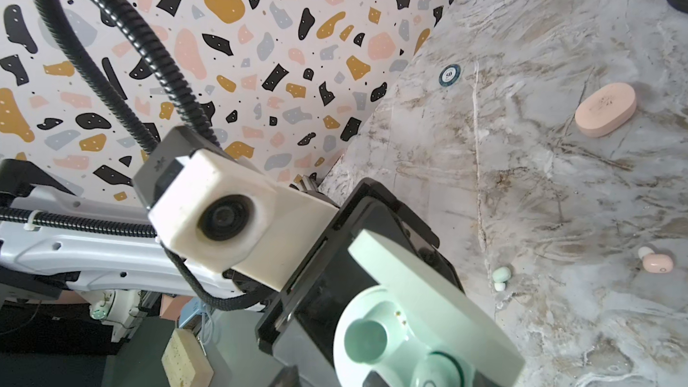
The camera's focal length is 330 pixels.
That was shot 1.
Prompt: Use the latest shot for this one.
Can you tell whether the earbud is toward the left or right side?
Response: Right.

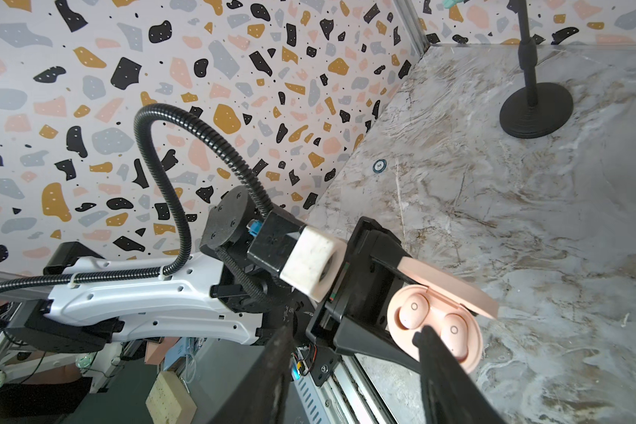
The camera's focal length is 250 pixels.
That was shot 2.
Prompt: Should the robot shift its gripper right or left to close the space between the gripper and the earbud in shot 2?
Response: Right.

